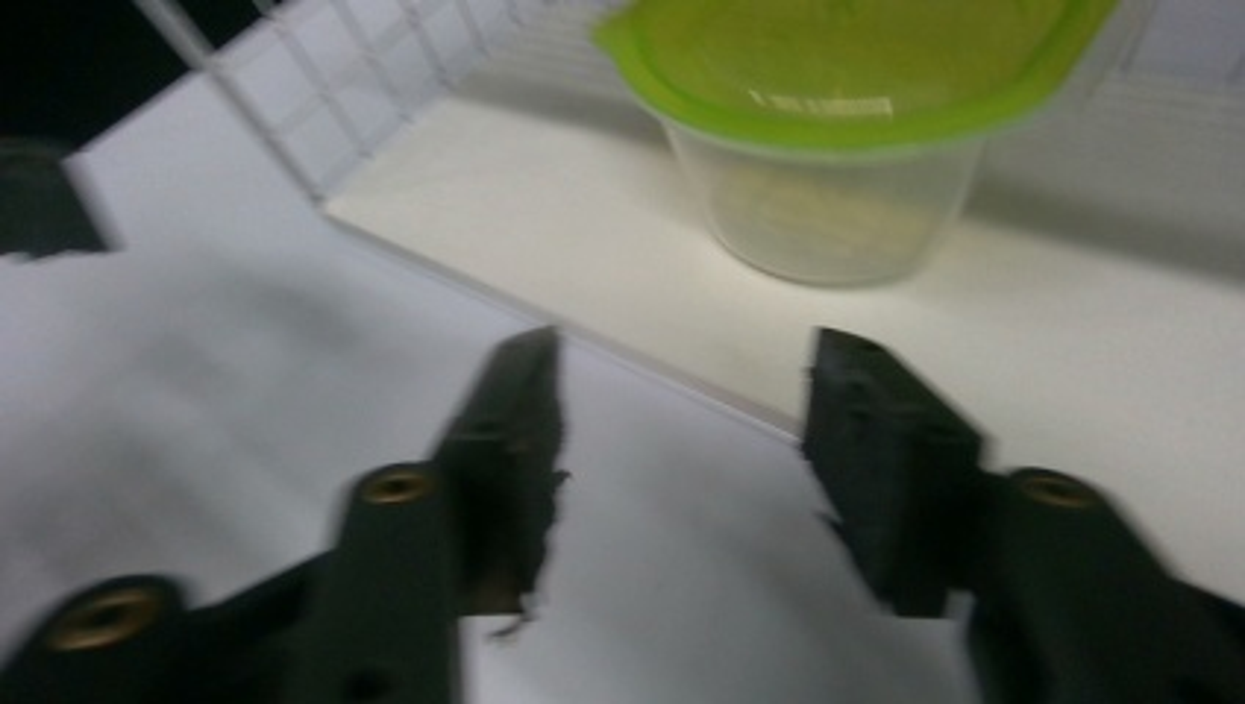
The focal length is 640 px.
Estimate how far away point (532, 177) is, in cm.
23.1
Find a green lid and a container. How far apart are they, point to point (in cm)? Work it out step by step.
Green lid: pixel (767, 51), depth ≈ 14.6 cm
Container: pixel (826, 101), depth ≈ 13.0 cm
Difference in the image plane ≈ 2.0 cm
Depth difference = 14.6 - 13.0 = 1.6 cm
Straight-line distance = √(difference in the image plane² + depth difference²) = √(2.0² + 1.6²) = 2.6 cm
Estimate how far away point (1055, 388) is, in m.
0.146
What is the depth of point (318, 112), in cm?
31.9
